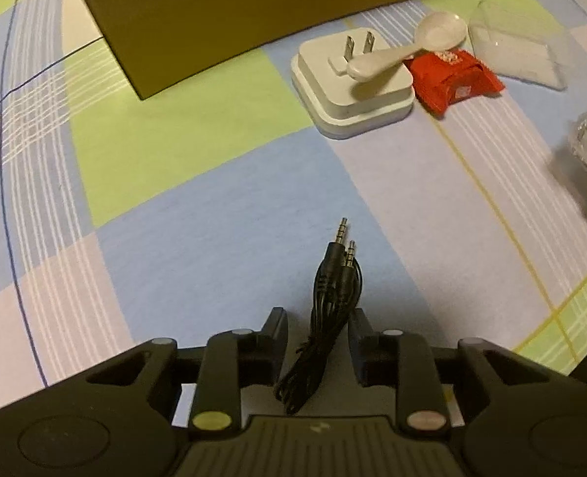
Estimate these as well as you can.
Between the checked tablecloth seen at column 180, row 219 and the white spoon seen at column 441, row 33, which is at greater depth?

the white spoon

What's the depth of the red packet seen at column 452, row 79 in this frame? (Unit: cm) A rough figure will do.

about 20 centimeters

quick q: the spot at column 179, row 467 under 7.6 centimeters from the cam?

yes

Tell me the distance from the viewpoint to the spot at column 207, row 17. (Unit: cm) A rough figure will do.

about 19 centimeters

Distance of the spot at column 184, row 94 from camera < 40 centimeters?

yes

